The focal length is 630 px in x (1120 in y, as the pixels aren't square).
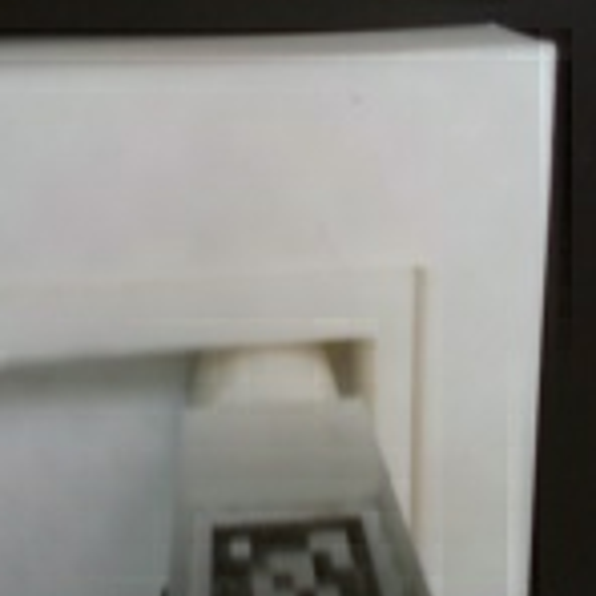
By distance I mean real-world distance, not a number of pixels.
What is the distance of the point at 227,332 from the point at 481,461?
0.047 metres

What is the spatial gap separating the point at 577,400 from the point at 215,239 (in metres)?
0.087

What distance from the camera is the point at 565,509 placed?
0.491 feet

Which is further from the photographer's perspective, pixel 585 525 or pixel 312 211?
pixel 585 525

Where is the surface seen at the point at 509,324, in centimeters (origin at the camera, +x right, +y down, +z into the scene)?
(3.6, 0.3, 11.2)

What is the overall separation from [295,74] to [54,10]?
2.07 inches

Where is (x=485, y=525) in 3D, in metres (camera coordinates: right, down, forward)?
(0.034, 0.023, 0.117)

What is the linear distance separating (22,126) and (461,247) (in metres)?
0.073

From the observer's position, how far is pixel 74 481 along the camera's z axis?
0.126 meters

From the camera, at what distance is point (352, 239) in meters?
0.108

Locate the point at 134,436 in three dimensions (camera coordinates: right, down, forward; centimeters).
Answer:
(-3.4, 1.6, 13.0)

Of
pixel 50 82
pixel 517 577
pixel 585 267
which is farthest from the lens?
pixel 585 267

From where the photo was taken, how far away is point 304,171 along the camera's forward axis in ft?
0.345

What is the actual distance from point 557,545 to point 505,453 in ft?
0.148

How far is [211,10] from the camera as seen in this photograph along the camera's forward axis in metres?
0.126

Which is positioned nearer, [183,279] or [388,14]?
[183,279]

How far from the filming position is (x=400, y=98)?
105 millimetres

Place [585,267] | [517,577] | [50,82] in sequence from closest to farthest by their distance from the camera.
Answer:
[50,82] < [517,577] < [585,267]

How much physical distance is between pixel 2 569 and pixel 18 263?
4.6 centimetres

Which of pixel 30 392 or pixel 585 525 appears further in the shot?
pixel 585 525

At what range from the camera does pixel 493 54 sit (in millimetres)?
106

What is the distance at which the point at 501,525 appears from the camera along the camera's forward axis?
11.8 centimetres

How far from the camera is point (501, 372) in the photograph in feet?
0.373
